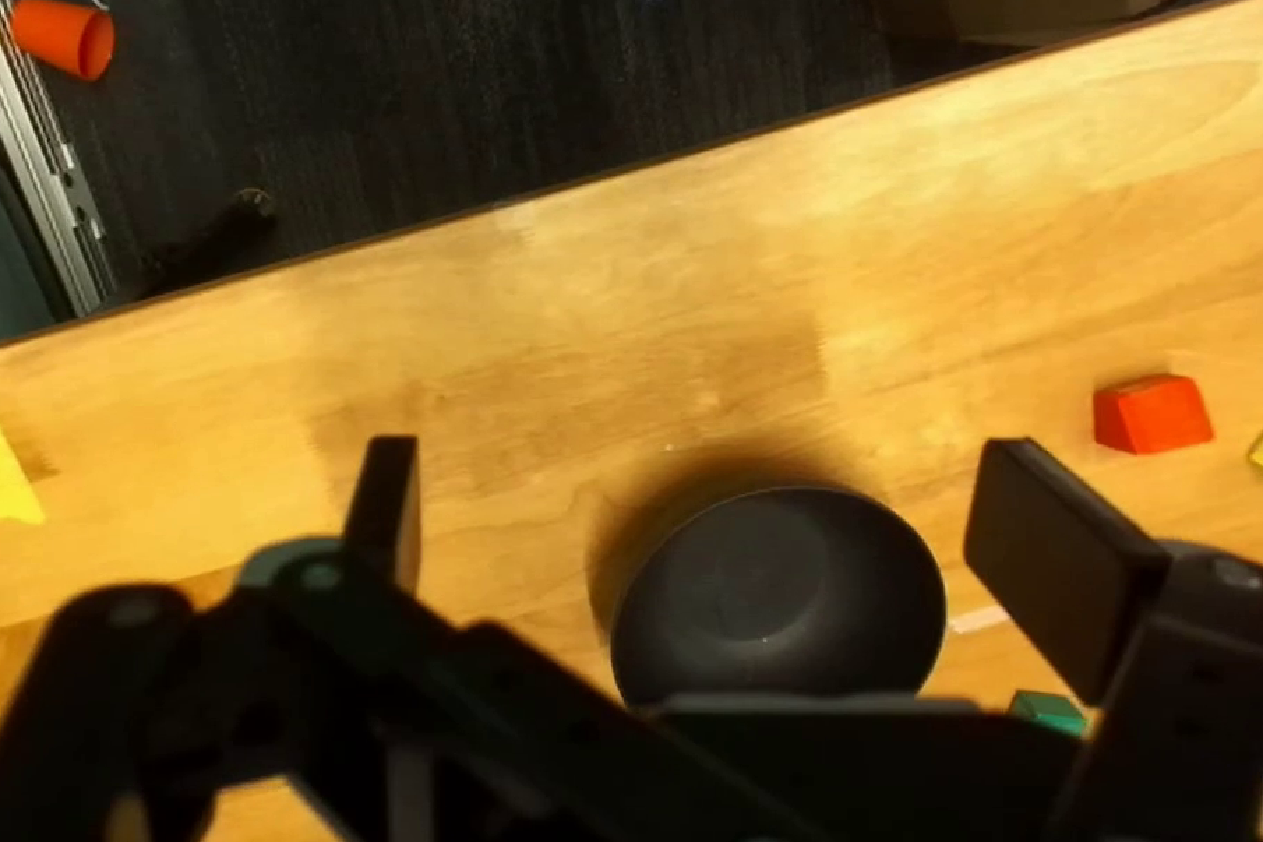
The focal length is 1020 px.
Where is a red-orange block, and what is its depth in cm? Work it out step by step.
Pixel: (1154, 421)
Endpoints: (1142, 379), (1157, 451)
Size in the image = sqrt((1157 - 1142)^2 + (451 - 379)^2) = 74 px
Physical size: about 4.0 cm
Depth = focal length * physical size / size in the image = 1020 * 4.0 / 74 = 55.1 cm
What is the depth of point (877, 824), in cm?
8.2
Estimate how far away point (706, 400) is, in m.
0.55
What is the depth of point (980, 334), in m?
0.54
